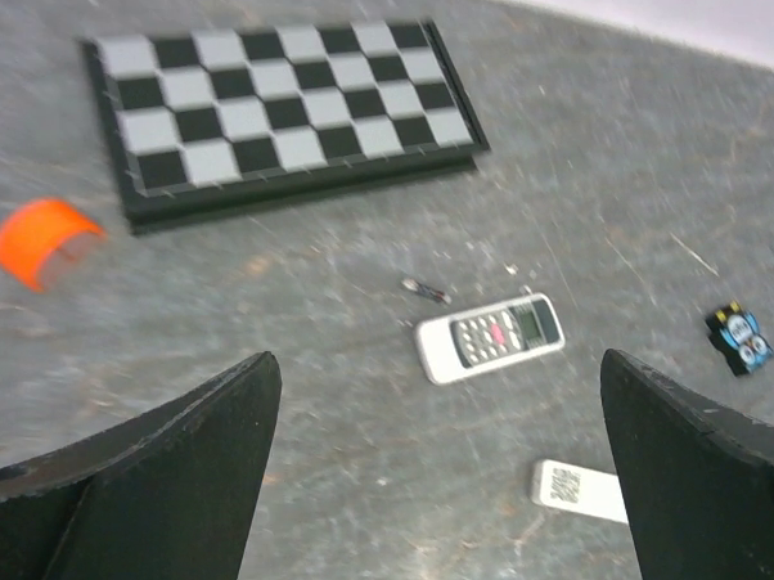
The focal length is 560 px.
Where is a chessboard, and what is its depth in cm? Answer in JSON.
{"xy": [261, 117], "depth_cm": 46.1}
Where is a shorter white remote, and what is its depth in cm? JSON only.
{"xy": [571, 488], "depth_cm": 45.5}
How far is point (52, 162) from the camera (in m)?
0.432
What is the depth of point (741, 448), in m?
0.084
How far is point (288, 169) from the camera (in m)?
0.453
